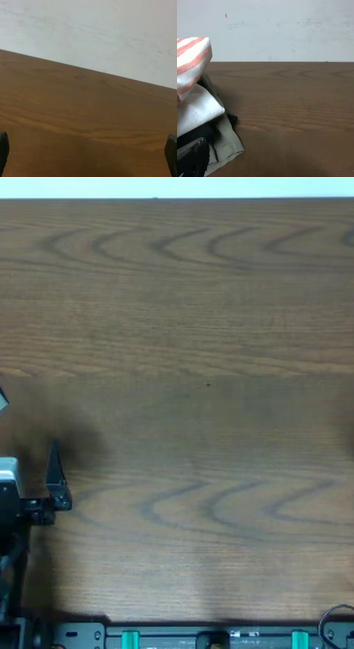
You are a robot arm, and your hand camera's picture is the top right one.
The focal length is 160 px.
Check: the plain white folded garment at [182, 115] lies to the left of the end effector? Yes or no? Yes.
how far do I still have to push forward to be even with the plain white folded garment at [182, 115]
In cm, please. The plain white folded garment at [182, 115] is 9.4 cm ahead.
